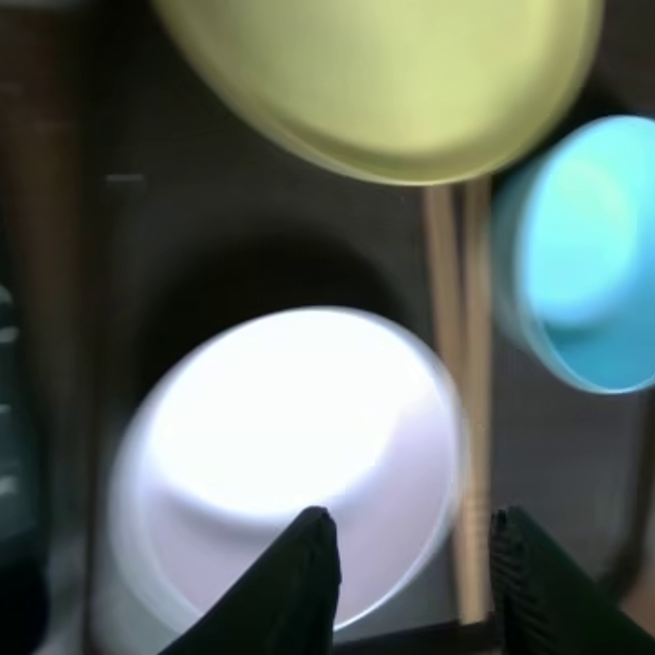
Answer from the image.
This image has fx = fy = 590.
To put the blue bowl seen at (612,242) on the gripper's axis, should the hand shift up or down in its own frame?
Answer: down
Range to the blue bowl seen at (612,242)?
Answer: 12.0 inches
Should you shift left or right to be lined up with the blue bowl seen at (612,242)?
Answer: right
